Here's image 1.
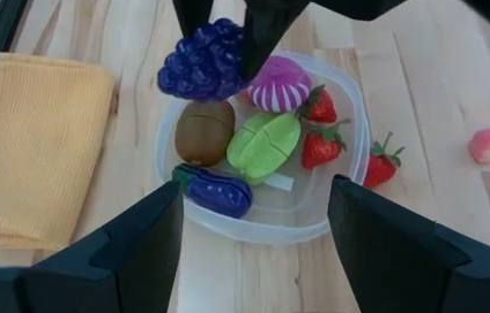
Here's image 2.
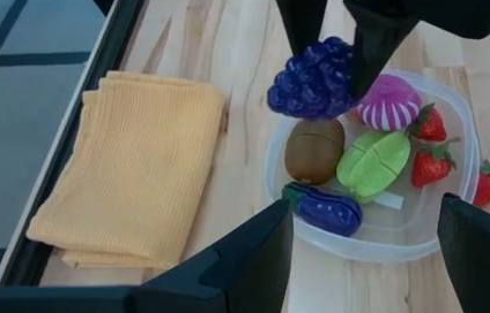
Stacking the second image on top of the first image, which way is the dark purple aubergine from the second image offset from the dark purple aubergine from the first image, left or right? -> right
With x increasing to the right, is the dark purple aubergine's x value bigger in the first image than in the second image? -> no
